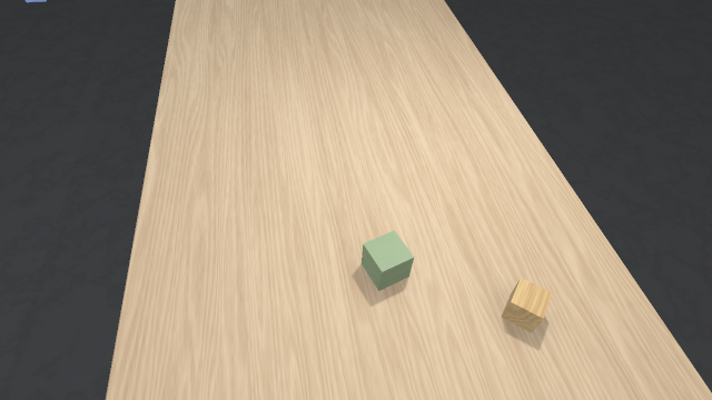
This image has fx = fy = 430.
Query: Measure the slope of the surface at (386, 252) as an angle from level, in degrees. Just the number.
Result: 0
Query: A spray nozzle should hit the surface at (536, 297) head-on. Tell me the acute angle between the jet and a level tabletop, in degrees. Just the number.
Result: 90
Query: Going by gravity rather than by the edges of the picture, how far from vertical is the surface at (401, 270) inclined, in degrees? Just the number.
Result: 0
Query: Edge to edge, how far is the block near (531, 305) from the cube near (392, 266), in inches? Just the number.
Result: 4.7
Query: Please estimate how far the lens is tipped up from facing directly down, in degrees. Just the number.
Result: 41
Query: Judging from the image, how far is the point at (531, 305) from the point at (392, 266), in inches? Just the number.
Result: 6.4
